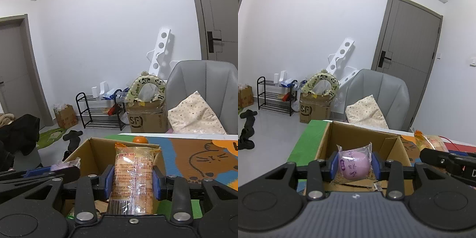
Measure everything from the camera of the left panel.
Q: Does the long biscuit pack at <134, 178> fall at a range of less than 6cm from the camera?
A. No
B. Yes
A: A
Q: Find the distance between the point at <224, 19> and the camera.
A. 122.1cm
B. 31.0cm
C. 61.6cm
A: A
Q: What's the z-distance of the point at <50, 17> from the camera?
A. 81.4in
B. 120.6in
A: A
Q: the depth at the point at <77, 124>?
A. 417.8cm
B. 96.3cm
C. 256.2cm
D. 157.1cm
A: C
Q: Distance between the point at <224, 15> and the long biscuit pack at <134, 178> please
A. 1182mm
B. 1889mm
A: B
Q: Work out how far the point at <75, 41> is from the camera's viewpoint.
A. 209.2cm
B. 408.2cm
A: A
